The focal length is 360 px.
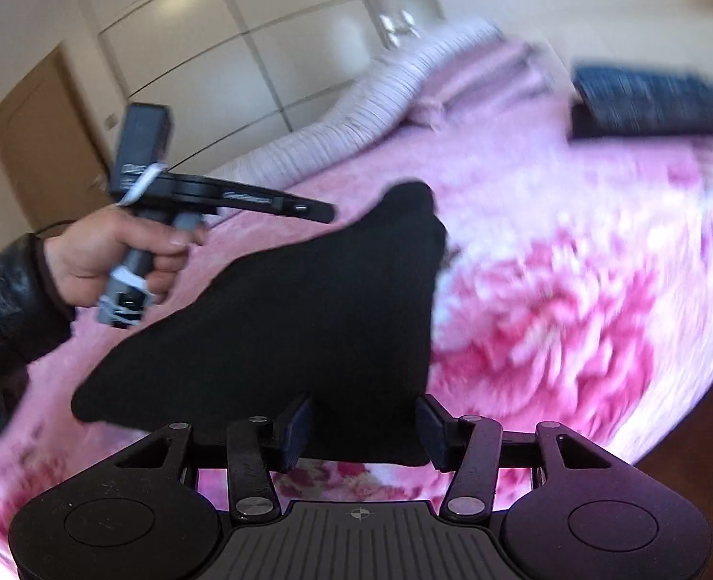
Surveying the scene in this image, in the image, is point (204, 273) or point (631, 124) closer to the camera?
point (631, 124)

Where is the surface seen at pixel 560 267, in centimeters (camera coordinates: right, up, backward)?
(16.3, 2.0, -25.6)

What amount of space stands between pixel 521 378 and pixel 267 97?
2.12 metres

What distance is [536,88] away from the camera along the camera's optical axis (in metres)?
0.76

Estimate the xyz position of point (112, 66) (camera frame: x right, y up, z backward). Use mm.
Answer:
(-1498, 1414, -1513)

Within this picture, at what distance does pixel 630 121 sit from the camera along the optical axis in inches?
15.27

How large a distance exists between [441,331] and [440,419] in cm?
15.5

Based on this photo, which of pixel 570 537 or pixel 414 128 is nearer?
pixel 570 537

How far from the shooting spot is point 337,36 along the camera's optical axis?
68.56 inches

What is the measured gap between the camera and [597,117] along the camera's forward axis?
429 mm

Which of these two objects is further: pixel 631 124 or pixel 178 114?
pixel 178 114

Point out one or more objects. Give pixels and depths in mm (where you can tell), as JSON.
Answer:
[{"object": "black garment", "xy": [313, 315]}, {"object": "pink floral bedspread", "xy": [578, 281], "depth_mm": 236}]

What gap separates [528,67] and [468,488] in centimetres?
103.4

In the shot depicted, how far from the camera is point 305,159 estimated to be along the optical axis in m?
0.85

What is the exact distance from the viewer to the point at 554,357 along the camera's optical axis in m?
0.20

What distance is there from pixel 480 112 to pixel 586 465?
2.972 ft

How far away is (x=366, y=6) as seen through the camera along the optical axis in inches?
65.91

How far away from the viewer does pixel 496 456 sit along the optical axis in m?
0.07
